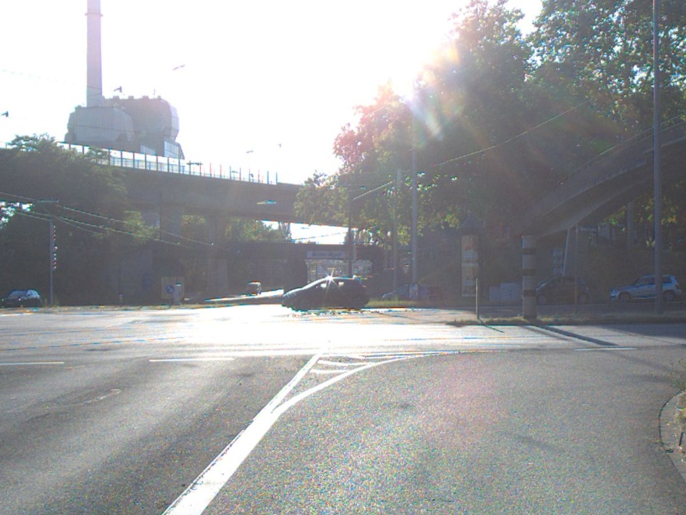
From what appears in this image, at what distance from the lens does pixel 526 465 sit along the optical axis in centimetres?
868

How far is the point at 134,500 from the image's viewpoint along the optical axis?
737 centimetres

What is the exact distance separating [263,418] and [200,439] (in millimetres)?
1375

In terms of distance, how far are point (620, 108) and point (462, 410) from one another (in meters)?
63.0

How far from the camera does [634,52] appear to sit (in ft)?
243

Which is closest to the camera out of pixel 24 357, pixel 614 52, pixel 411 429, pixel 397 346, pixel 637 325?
pixel 411 429

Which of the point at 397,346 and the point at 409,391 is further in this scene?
the point at 397,346

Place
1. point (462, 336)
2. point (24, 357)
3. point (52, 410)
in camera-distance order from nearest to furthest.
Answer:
point (52, 410) → point (24, 357) → point (462, 336)

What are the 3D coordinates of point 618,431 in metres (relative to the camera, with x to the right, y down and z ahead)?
(2.79, 1.67, 10.67)

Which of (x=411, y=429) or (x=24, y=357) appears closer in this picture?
(x=411, y=429)

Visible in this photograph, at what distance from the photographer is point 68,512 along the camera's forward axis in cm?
713

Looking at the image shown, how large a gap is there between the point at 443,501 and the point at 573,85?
67.0m

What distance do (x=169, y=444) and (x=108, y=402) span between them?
3.59 m

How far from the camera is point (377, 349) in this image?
71.4ft

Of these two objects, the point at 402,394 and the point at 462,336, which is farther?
the point at 462,336

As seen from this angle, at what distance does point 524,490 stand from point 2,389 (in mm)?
9200

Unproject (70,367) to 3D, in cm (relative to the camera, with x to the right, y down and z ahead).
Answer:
(-448, 173, 1806)

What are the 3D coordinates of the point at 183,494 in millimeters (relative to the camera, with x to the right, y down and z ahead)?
(-1121, 1596, 7689)

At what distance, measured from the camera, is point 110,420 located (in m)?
11.4

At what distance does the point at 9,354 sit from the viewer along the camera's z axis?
2137 cm

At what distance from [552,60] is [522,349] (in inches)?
2163

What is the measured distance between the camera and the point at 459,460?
889 cm

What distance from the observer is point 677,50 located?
2795 inches
